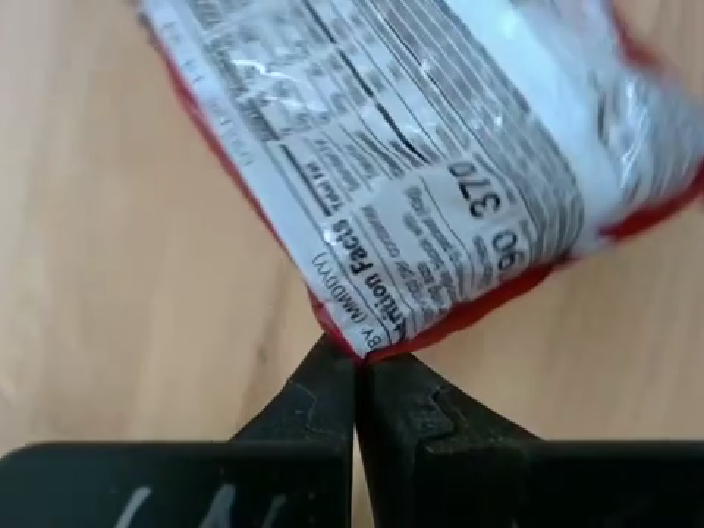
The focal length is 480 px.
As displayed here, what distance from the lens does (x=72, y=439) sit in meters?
0.190

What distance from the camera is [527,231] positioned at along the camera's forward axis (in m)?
0.092

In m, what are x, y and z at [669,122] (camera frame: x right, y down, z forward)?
(0.062, -0.028, 0.099)

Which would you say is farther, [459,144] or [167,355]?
[167,355]

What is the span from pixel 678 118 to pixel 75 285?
200 millimetres

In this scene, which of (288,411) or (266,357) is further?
(266,357)

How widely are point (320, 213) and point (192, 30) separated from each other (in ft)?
0.167

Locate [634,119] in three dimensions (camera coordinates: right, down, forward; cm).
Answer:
(5.4, -2.8, 9.7)

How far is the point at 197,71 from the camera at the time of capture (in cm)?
9.7

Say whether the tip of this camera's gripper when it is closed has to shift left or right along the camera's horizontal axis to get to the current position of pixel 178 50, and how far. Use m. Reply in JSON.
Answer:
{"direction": "left", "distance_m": 0.037}

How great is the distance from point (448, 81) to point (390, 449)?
7.0 cm

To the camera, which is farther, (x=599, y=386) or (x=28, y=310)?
(x=28, y=310)

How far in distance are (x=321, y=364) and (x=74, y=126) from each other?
158 millimetres

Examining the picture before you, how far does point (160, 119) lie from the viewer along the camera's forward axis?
0.172 meters

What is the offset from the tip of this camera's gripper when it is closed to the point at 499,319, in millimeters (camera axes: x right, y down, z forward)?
(48, -2, 51)

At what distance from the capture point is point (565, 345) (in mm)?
158

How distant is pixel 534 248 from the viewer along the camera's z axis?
0.309ft

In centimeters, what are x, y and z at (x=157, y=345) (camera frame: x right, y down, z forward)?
(-7.6, 3.2, 18.0)

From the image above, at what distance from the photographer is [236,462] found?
34 mm

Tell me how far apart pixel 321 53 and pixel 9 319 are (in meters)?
0.180

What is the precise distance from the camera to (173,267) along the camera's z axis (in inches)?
6.95

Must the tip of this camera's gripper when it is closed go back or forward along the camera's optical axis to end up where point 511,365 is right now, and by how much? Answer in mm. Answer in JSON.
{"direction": "forward", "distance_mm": 52}

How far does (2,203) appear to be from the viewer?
0.609 ft

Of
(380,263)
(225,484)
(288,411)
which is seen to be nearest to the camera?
(225,484)

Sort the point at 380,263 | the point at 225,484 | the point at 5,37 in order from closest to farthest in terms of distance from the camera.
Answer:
the point at 225,484 < the point at 380,263 < the point at 5,37

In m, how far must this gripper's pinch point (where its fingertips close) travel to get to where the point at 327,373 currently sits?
0.031

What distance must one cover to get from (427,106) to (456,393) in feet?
0.182
